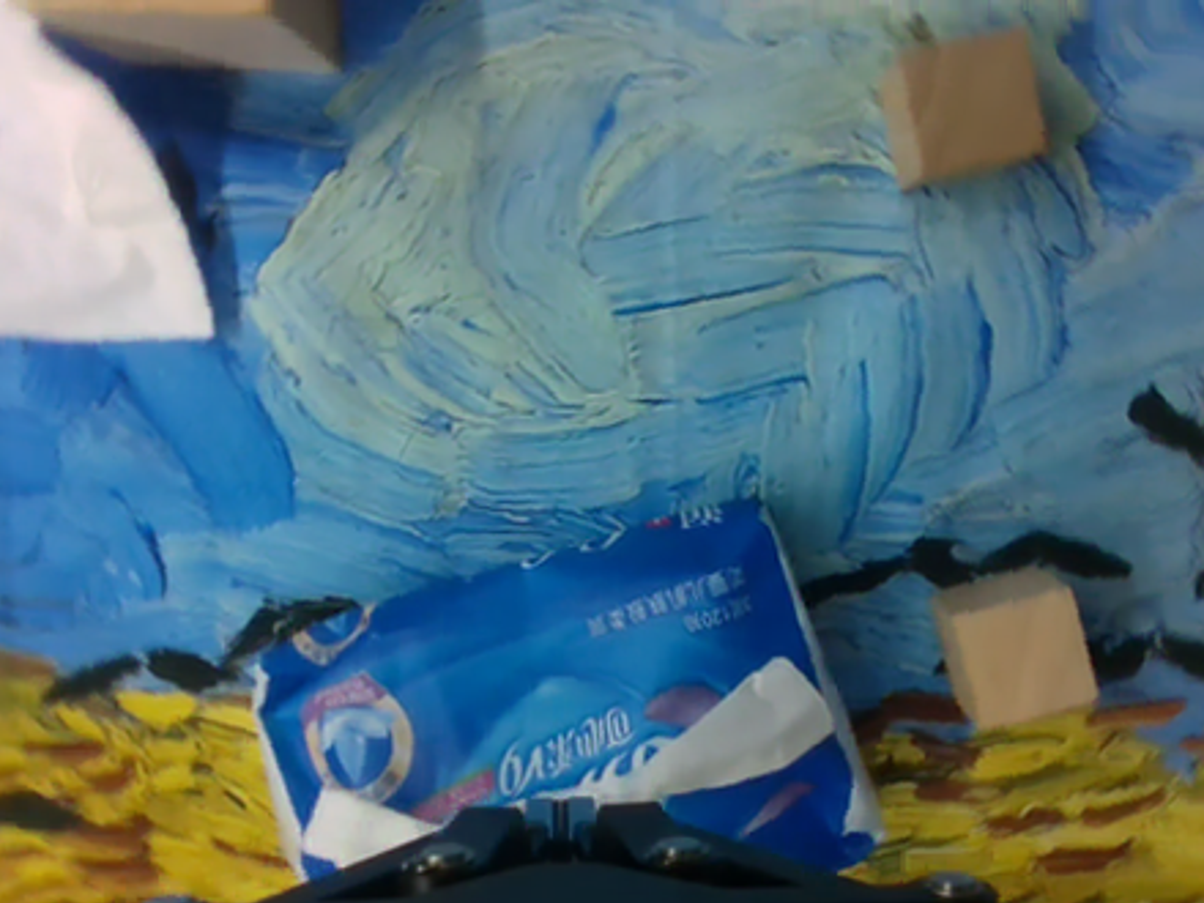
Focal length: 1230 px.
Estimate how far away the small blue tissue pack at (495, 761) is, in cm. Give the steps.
Real size ≈ 13.9 cm
Opposite edges: (281, 819), (825, 673)
Apparent size = √((825 - 281)² + (819 - 673)²) = 563 px
Distance from the camera = focal length × real size / apparent size = 1230 × 13.9 / 563 = 30.4 cm
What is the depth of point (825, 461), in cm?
33.2
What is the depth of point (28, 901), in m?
0.356
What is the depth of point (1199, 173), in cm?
32.0
